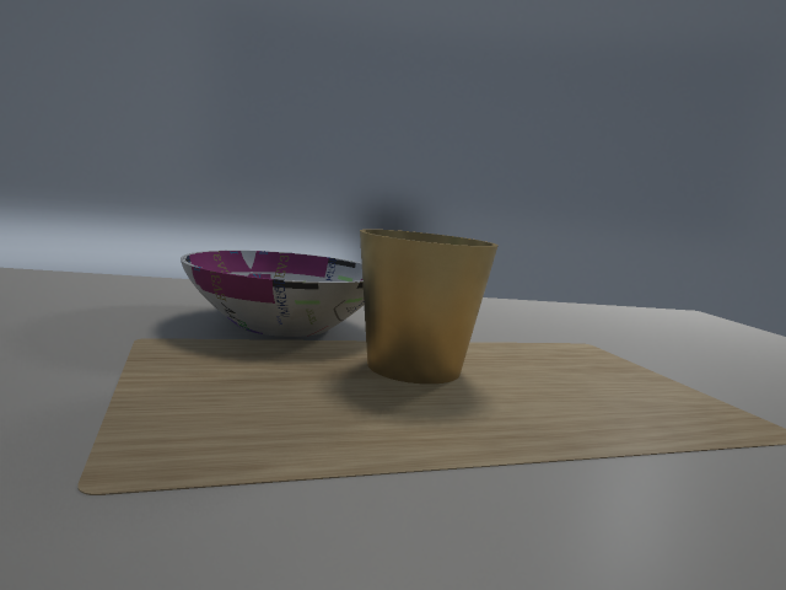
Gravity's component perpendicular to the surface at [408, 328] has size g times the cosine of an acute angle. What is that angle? 81°.
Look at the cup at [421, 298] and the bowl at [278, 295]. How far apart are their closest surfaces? 14 mm.
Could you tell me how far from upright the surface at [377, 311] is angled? 9°.
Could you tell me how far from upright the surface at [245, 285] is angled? 24°.
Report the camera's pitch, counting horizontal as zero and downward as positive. 10°.
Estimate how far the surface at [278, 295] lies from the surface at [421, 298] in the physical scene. 106 mm.
